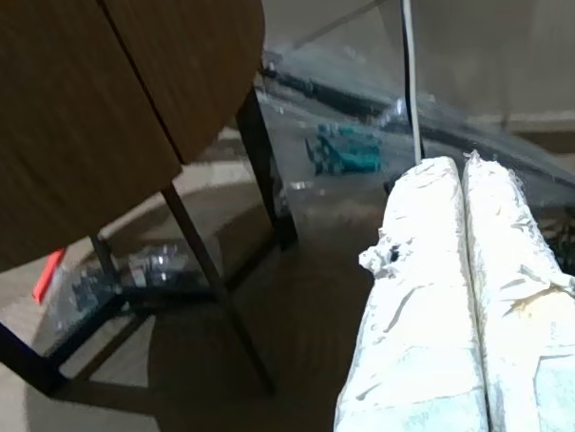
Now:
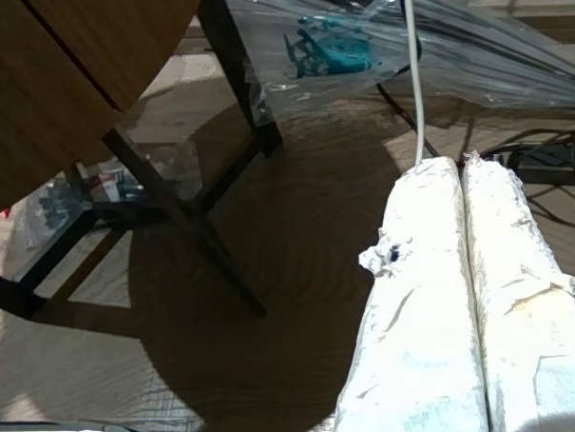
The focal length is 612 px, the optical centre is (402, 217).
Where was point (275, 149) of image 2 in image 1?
[290, 245]
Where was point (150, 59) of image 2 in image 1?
[210, 126]
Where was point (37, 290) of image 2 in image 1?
[62, 369]
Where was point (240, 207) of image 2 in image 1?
[257, 295]
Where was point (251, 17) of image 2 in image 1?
[279, 125]
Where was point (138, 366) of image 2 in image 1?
out of view
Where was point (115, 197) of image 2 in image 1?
[142, 284]
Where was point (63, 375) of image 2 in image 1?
out of view
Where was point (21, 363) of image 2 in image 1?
out of view
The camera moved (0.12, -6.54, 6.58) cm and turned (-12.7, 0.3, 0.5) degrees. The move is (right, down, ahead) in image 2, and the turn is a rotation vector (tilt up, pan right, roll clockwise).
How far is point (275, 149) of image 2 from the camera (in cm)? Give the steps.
In image 1: (290, 245)
Lens distortion: small
With the camera's turn undone = (290, 245) rotated by (12.7, -0.3, -0.5) degrees = (285, 109)
Shift in y = 109 − 149 = -40 px
Pixels from centre = 109 − 217 = -108 px
Depth = (focal length × move down − pixels from centre × move ahead) ÷ shift = (612 × (-6.54) − (-108) × 6.58) ÷ (-40) = (-4002.48 − (-710.64)) ÷ (-40) = -3291.84 ÷ (-40) = 82.3 cm
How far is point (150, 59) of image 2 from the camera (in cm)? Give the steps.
In image 1: (210, 126)
Lens distortion: small
With the camera's turn undone = (210, 126) rotated by (12.7, -0.3, -0.5) degrees = (193, -18)
Shift in y = -18 − 59 = -77 px
Pixels from centre = -18 − 217 = -235 px
Depth = (focal length × move down − pixels from centre × move ahead) ÷ shift = (612 × (-6.54) − (-235) × 6.58) ÷ (-77) = (-4002.48 − (-1546.3)) ÷ (-77) = -2456.18 ÷ (-77) = 31.9 cm
